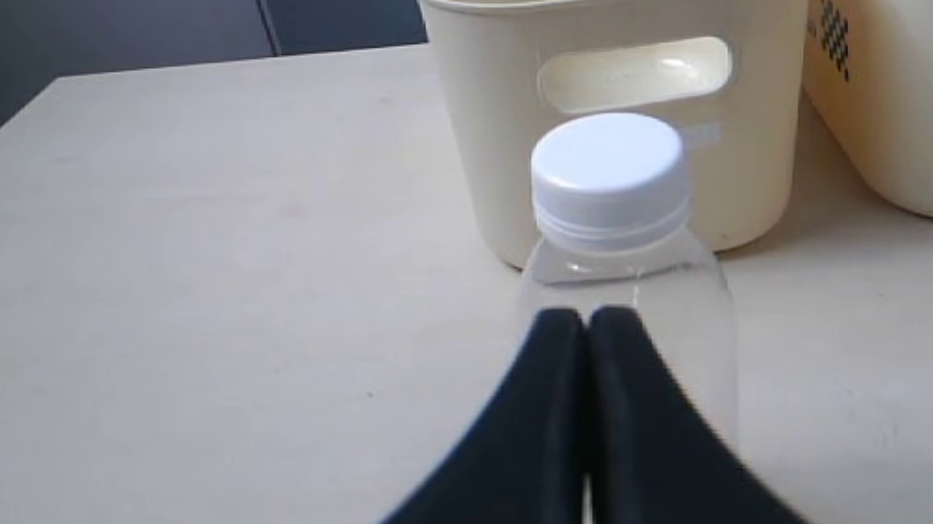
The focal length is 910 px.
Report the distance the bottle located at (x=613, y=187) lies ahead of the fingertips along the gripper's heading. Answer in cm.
9.5cm or so.
